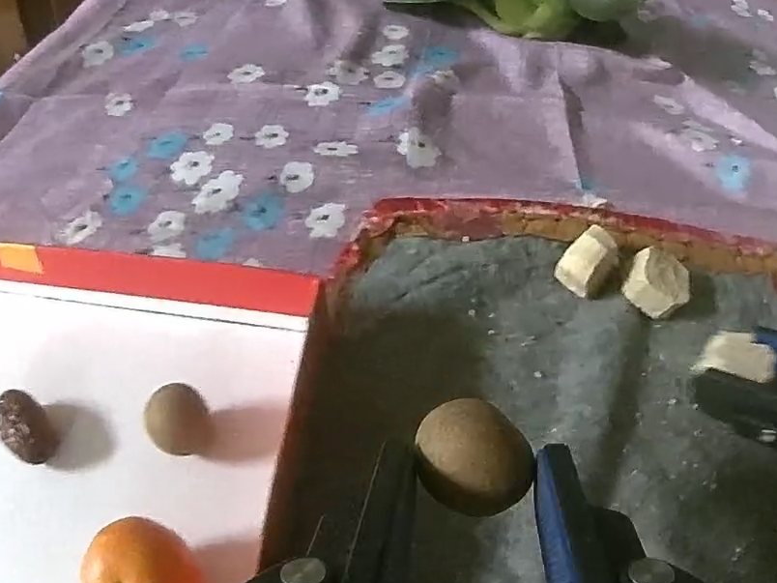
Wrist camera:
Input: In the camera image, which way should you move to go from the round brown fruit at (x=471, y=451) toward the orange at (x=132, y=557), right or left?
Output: left
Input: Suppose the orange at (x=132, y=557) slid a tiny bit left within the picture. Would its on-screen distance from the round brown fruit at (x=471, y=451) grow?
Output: yes
